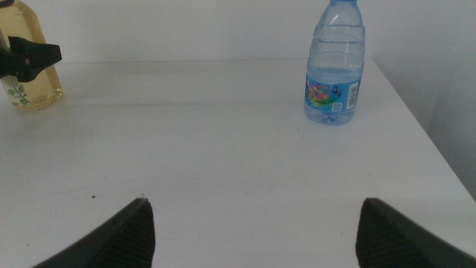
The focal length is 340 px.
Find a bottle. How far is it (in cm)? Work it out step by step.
Location: (338, 45)
Endpoints: (308, 59), (363, 64)
Size in pixels = √((363 − 308)² + (64 − 59)²) = 55 px
True size ≈ 6.3 cm
Distance = focal length × true size / size in pixels = 340 × 6.3 / 55 = 38.9 cm
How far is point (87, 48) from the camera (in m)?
0.618
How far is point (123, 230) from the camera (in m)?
0.092
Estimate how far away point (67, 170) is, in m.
0.378
